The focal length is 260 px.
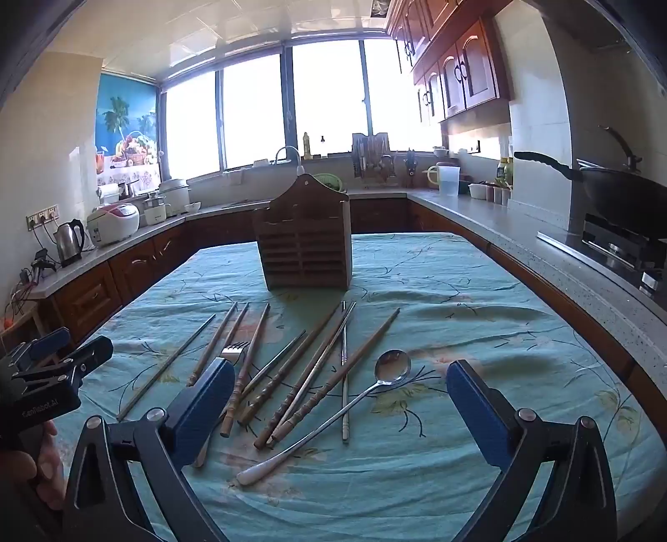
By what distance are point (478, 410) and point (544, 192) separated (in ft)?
2.67

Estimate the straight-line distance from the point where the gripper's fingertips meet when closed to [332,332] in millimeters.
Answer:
152

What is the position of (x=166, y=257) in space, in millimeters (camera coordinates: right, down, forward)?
(-967, -161, 1205)

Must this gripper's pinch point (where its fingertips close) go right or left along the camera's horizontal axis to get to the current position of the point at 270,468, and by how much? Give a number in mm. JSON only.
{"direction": "left", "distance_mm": 47}

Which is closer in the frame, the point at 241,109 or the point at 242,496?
the point at 242,496

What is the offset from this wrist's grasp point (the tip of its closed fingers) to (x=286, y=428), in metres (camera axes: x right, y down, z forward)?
(-0.040, 0.070, 0.038)

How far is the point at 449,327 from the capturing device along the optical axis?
270 mm

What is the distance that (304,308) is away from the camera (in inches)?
13.34

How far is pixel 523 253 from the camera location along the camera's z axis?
363mm

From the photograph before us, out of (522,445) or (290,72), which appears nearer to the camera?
(522,445)

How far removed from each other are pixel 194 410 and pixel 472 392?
0.10 metres

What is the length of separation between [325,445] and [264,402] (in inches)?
2.74

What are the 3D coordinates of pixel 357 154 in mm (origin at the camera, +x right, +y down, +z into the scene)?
(129, -875, 1548)

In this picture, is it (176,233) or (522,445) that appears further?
(176,233)

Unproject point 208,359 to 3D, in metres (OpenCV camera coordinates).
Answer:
(-0.144, 0.081, 0.251)

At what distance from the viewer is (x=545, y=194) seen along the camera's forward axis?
0.55m

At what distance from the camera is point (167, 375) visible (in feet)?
0.73

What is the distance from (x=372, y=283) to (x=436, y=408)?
0.24 metres

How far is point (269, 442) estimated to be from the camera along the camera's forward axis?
15.6 cm

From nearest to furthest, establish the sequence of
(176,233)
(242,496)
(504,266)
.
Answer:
1. (242,496)
2. (504,266)
3. (176,233)

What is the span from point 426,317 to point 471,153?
5.223ft

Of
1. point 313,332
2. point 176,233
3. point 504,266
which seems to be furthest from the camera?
point 176,233

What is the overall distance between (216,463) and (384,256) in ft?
1.45

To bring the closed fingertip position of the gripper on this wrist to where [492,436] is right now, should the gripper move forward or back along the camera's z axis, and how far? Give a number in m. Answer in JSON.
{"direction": "back", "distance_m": 0.068}

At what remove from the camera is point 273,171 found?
1.73 meters

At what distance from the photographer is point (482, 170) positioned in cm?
126.1

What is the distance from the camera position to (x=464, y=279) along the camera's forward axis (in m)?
0.38
